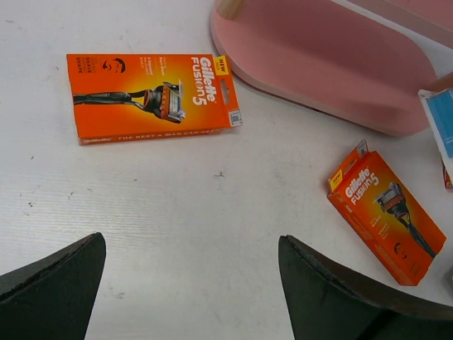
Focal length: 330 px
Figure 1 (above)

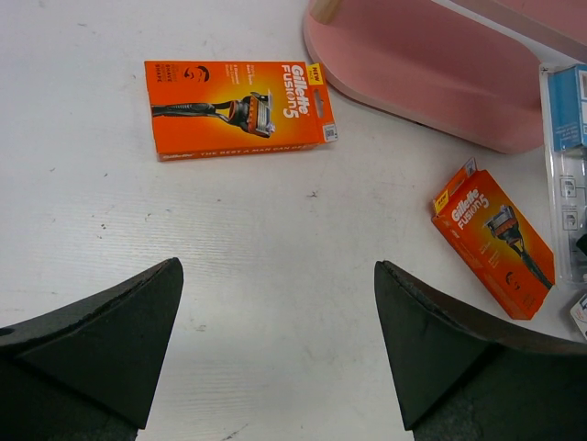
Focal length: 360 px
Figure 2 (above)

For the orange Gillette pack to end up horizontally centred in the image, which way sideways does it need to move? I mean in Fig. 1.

left

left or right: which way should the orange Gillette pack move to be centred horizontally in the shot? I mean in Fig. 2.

left

